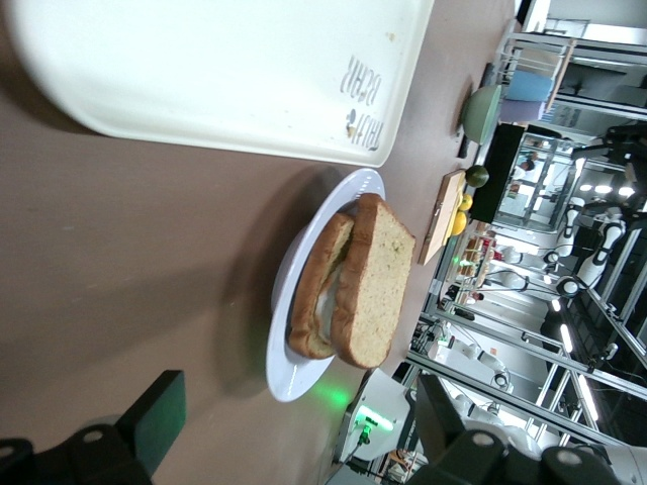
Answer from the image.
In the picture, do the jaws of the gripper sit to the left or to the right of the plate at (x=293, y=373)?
Right
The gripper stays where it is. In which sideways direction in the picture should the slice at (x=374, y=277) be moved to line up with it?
Left
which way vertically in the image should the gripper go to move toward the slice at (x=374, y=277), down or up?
Up
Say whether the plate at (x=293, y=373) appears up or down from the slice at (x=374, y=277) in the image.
Down
